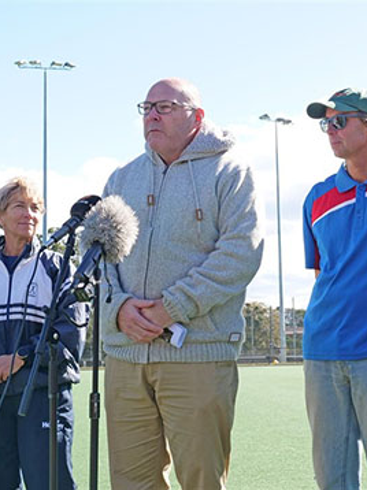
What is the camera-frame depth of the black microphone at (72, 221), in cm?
322.7
